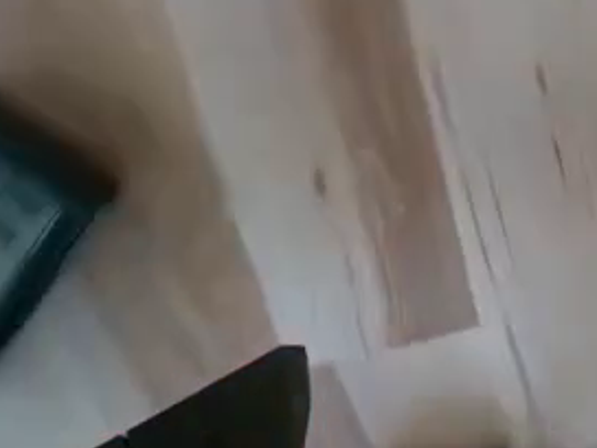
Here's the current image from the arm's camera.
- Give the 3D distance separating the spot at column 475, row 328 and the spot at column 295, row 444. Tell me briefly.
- Somewhere around 6.9 cm.
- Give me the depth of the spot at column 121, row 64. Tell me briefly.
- Approximately 14.8 cm.
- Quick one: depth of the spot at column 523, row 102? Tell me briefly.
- 14.1 cm.
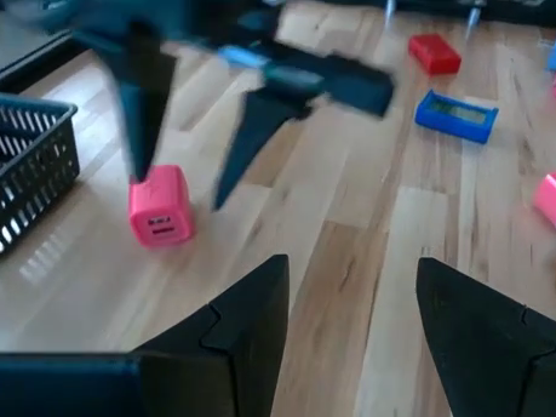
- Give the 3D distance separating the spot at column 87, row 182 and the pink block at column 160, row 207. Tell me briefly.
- Somewhere around 10.1 cm.
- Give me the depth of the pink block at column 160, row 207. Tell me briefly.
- Approximately 23.4 cm.
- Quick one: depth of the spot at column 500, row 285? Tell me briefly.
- 21.9 cm.
